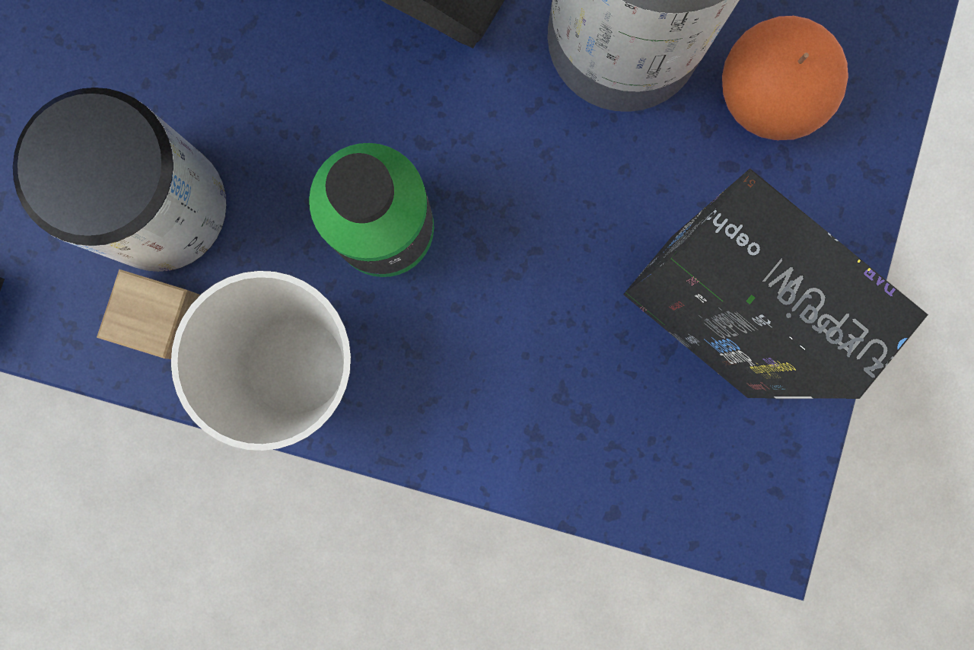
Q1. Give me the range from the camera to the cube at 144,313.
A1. 55.8cm

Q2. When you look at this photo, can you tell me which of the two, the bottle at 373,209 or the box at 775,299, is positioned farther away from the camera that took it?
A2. the bottle

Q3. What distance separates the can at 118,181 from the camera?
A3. 48.9cm

